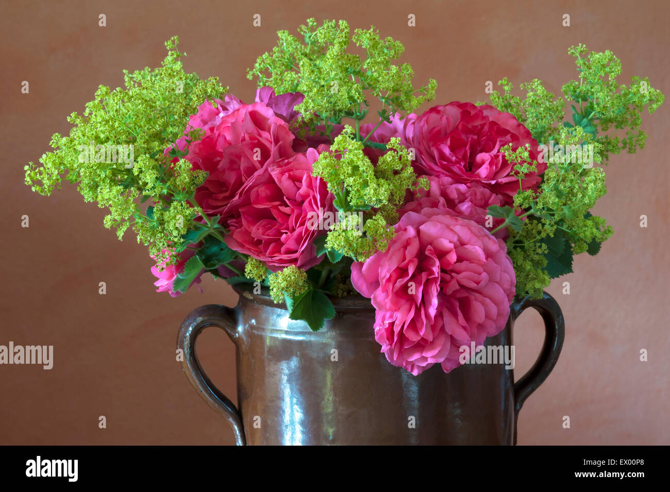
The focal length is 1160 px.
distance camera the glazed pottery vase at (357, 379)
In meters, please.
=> 0.671
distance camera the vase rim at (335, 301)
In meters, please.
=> 0.670
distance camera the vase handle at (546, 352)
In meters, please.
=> 0.763
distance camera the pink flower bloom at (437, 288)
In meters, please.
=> 0.629
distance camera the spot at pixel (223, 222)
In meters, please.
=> 0.680
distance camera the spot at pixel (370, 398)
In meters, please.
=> 0.672
